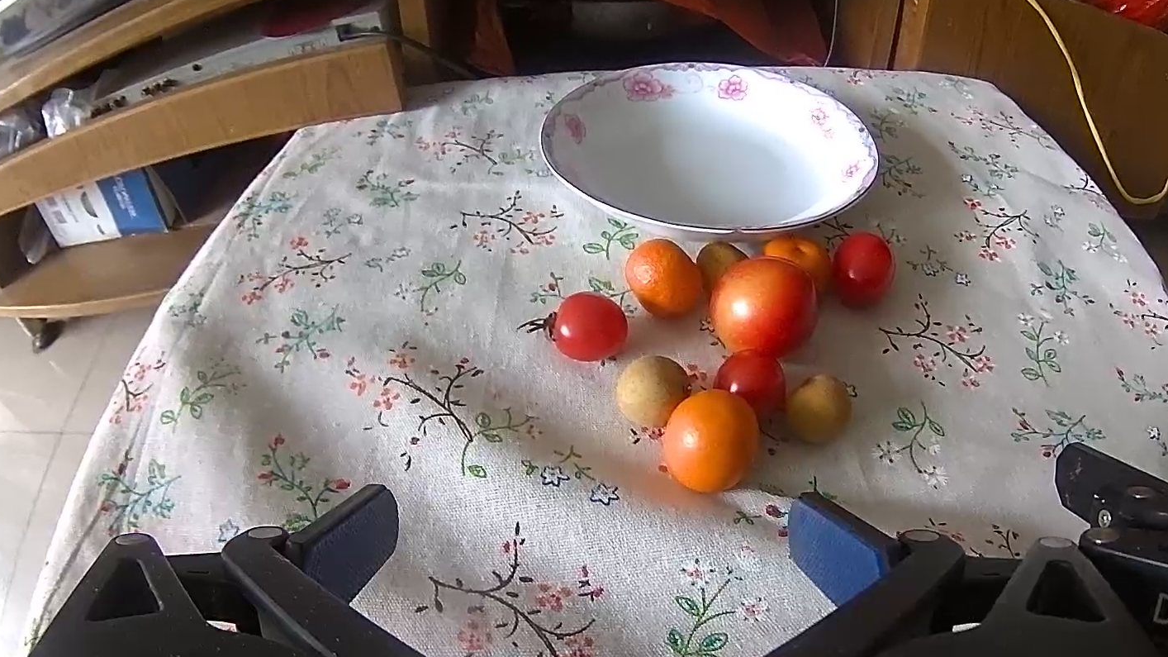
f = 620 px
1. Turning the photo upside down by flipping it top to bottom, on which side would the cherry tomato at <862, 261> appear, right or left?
right
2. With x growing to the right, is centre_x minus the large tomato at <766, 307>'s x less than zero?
yes
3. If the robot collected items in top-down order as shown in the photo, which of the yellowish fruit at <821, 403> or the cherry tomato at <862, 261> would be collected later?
the yellowish fruit
